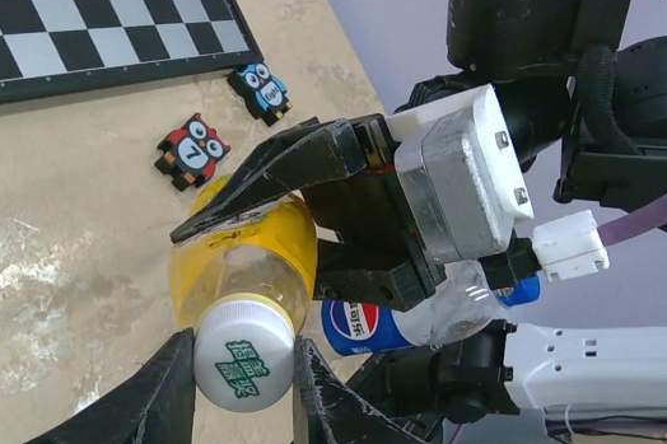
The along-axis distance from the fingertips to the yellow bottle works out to 3 cm.
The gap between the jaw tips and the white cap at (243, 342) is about 1 cm.
